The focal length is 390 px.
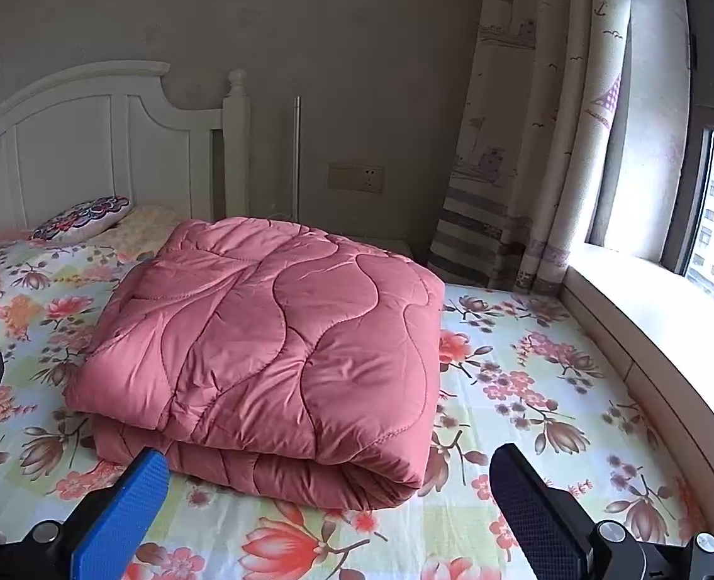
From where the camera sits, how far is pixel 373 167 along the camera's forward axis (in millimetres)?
1229

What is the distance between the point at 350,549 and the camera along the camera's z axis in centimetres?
21.0

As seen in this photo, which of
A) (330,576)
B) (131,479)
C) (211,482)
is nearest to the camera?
(131,479)

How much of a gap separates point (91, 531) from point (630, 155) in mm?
981

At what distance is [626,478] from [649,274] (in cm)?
58.3

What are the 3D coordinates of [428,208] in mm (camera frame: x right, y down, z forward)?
(242, -278, 1279)

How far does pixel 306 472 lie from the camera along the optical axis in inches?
8.96

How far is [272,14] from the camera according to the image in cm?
101.6

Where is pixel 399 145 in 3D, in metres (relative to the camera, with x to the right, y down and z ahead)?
(0.140, -0.473, 1.198)

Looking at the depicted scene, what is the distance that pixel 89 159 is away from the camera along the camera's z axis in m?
1.149

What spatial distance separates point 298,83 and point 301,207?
42.4 centimetres

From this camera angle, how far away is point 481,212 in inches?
36.92

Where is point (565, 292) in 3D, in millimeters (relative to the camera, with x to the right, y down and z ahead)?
(360, -6, 603)

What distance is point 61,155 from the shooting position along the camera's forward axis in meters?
1.129

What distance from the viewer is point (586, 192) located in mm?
537

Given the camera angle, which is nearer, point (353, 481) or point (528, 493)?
point (528, 493)

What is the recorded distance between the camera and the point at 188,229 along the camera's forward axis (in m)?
0.355

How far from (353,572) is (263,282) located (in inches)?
8.53

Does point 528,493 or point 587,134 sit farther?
point 587,134

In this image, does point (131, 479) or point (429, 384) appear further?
point (429, 384)

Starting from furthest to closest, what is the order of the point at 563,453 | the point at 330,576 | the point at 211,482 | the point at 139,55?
the point at 139,55 > the point at 563,453 > the point at 211,482 > the point at 330,576

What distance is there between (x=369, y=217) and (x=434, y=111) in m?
0.422

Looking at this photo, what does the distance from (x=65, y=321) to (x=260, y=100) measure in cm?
97.2
